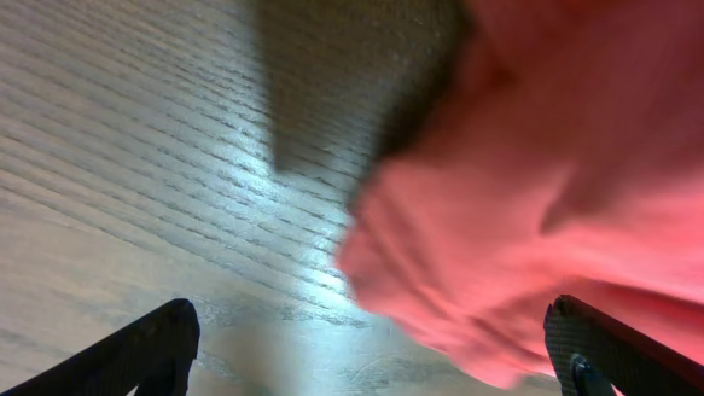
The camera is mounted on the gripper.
gripper has to go left to reach the red fabric at column 569, row 188?
No
How far vertically does the red fabric at column 569, row 188 sit from the gripper's forward line, in the gripper's own frame?
Up by 17 millimeters
How much more forward travel do the fingers need to be level with the red fabric at column 569, row 188?
Approximately 36 millimeters
